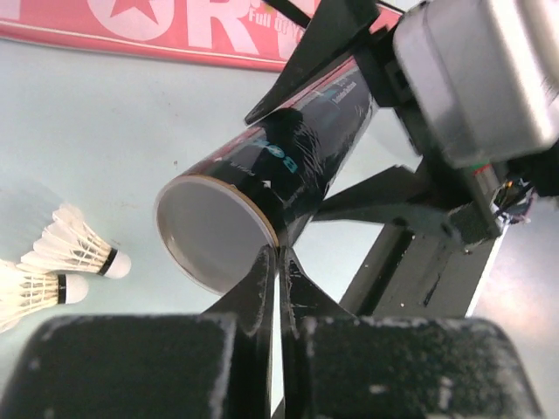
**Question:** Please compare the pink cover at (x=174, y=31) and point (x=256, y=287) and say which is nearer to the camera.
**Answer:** point (x=256, y=287)

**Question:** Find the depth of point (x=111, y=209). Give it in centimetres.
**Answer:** about 34.7 centimeters

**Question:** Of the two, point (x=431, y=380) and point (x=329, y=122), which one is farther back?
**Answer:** point (x=329, y=122)

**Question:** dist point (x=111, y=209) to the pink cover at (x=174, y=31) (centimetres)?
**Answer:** about 21.9 centimeters

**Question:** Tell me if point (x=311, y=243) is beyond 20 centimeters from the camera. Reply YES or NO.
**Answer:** YES

